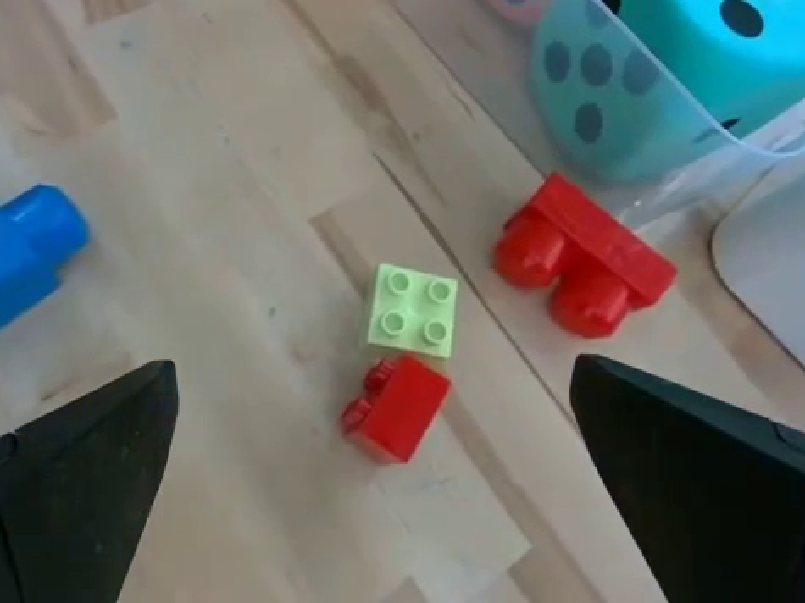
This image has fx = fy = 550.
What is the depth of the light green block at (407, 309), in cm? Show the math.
Actual size ~ 3.0 cm
Endpoints: (374, 303), (452, 318)
Size in the image = sqrt((452 - 374)**2 + (318 - 303)**2) = 79 px
Depth = focal length * actual size / size in the image = 550 * 3.0 / 79 = 20.9 cm
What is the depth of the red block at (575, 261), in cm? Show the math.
Actual size ~ 6.0 cm
Endpoints: (516, 214), (635, 309)
Size in the image = sqrt((635 - 516)**2 + (309 - 214)**2) = 152 px
Depth = focal length * actual size / size in the image = 550 * 6.0 / 152 = 21.7 cm
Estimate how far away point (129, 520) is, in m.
0.086
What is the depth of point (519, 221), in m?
0.228
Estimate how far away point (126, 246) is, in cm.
21.6
